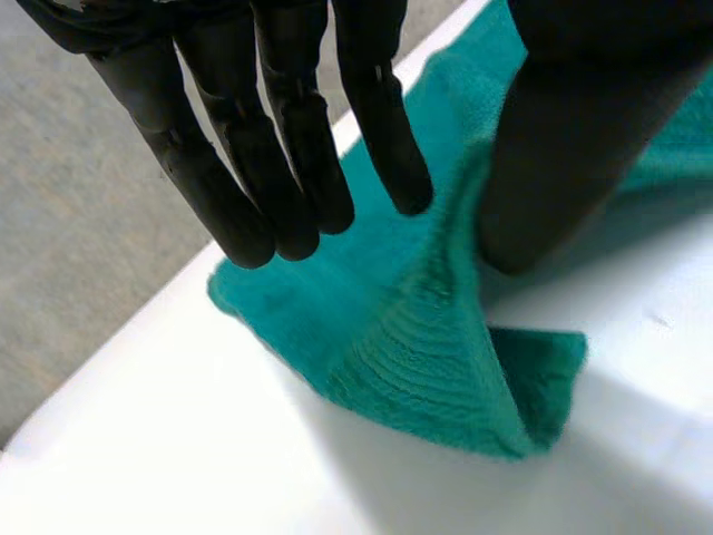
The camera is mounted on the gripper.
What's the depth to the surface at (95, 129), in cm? 49.5 cm
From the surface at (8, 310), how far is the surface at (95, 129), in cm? 23.4 cm
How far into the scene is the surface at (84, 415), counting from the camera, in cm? 41.8 cm
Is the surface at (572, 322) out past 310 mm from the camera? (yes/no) no
